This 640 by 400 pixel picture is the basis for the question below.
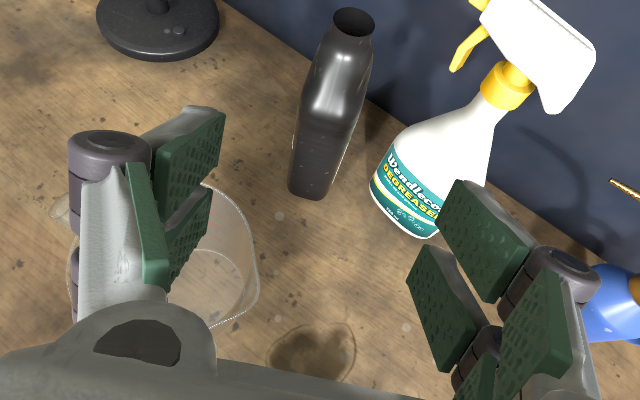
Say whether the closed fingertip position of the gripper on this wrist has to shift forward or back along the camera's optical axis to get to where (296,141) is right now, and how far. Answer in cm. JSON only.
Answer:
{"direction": "forward", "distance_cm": 21.3}

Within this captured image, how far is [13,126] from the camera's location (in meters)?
0.420

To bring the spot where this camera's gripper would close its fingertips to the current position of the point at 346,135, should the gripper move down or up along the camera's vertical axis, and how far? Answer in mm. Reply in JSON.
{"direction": "up", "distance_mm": 65}

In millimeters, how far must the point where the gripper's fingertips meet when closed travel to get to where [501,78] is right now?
202

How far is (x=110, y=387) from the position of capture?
0.100 ft

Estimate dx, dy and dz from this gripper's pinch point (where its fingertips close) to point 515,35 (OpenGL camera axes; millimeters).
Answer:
(125, 114, -102)

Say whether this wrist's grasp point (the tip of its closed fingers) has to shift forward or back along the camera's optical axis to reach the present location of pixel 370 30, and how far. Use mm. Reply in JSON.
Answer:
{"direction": "forward", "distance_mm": 163}

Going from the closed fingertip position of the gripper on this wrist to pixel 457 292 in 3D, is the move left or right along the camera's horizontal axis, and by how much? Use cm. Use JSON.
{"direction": "right", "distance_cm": 4.4}

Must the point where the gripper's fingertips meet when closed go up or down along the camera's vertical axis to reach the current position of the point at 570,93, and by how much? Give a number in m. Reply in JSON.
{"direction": "up", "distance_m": 0.075}

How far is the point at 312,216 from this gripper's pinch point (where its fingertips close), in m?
0.303

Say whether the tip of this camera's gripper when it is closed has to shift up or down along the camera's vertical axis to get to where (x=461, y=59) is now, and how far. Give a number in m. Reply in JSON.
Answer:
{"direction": "up", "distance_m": 0.116}

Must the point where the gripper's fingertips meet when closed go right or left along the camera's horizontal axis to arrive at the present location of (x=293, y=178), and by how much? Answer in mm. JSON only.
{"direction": "left", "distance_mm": 32}

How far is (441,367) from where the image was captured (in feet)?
0.367

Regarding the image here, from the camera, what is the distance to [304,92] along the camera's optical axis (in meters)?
0.305

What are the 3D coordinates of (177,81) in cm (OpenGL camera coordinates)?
(-19.6, 16.3, -48.7)

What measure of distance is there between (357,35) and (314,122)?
0.371 ft

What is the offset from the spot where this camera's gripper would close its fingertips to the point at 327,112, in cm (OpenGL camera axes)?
(0.4, 8.1, -17.0)

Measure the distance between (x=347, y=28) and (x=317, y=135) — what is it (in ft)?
0.346

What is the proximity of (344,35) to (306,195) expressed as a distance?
0.197 metres

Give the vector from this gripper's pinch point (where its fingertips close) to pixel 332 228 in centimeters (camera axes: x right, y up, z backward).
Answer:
(1.3, -2.8, -30.0)
